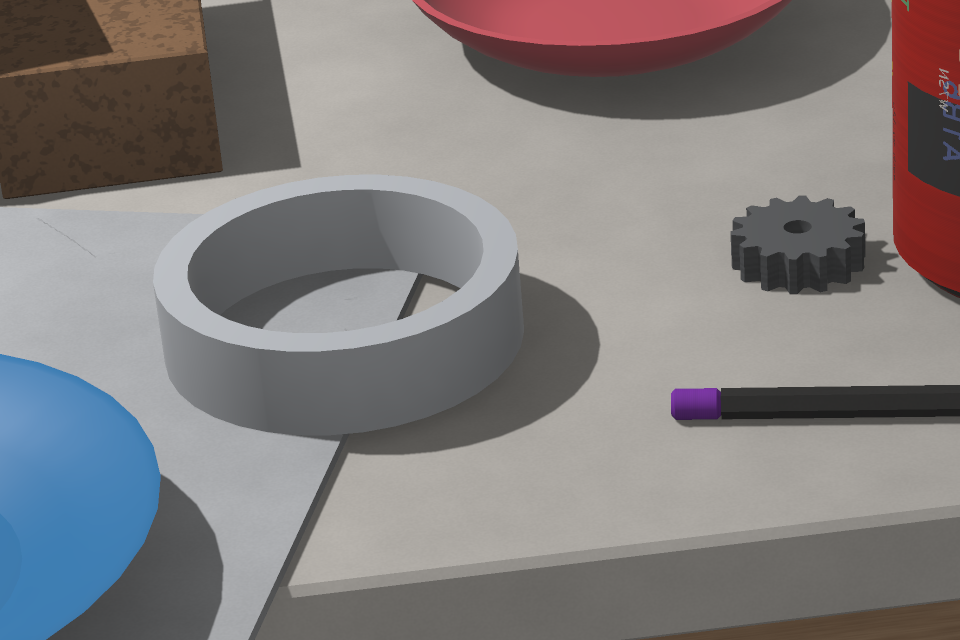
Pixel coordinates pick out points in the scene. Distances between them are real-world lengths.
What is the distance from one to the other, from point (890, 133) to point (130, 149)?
8.65 inches

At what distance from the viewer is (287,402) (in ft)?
2.368

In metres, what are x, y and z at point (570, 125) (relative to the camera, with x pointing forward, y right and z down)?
(0.871, 0.027, -0.057)

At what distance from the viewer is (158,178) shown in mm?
859

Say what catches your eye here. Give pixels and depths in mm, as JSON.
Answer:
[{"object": "gear", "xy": [798, 244], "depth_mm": 775}]

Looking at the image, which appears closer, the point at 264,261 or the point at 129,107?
the point at 264,261

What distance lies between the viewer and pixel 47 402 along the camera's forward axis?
2.340ft

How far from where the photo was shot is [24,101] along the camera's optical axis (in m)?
0.841

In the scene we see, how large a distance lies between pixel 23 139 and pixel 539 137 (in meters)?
0.150

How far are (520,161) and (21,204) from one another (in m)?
0.145

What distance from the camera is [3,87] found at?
83.9cm

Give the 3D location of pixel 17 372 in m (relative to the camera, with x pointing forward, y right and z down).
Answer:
(0.722, -0.113, 0.013)

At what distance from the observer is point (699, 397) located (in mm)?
719

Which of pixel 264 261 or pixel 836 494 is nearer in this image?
pixel 836 494

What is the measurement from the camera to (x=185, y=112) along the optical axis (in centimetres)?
85.0

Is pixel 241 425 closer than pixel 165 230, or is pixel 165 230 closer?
pixel 241 425

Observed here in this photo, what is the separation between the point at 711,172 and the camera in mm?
838

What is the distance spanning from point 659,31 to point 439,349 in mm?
225
